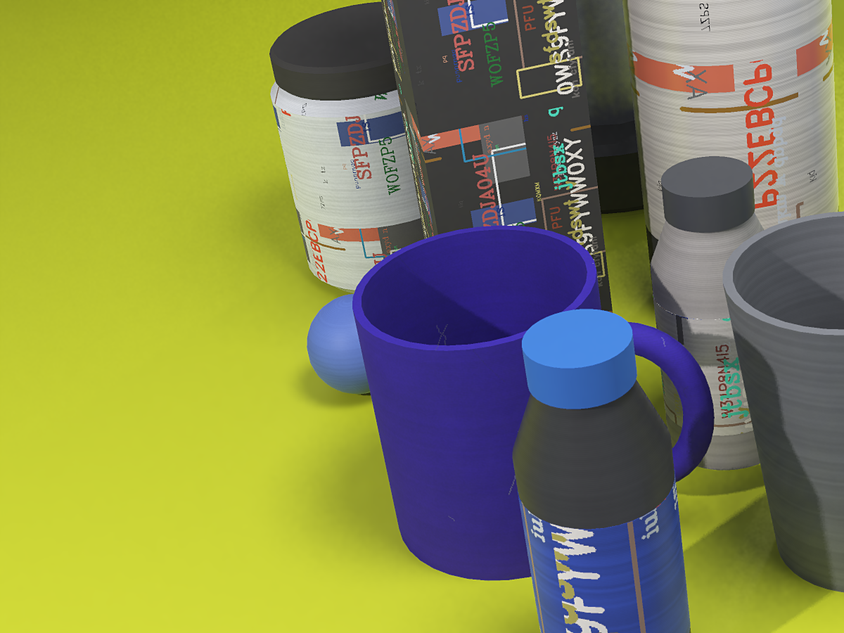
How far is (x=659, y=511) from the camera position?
0.45 metres

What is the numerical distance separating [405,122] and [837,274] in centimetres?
20.4

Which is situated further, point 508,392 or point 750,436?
point 750,436

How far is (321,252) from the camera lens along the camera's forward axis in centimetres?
71.9

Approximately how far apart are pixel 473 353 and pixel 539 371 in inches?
2.55

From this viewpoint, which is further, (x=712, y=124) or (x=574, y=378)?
(x=712, y=124)

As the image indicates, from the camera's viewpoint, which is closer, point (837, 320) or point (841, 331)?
point (841, 331)

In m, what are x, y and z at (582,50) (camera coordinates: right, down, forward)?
(0.073, -0.120, 0.737)

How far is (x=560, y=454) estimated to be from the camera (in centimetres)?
44.0

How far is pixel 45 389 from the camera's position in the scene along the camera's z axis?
2.290 feet

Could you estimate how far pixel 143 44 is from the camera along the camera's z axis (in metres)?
1.06

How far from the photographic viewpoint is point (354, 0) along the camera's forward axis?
1.07 metres

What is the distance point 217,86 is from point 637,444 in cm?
58.9

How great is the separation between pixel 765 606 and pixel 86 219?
45.5cm

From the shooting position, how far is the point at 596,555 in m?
0.45

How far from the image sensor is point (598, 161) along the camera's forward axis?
2.416ft

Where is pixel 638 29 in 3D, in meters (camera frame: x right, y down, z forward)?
(0.079, -0.105, 0.596)
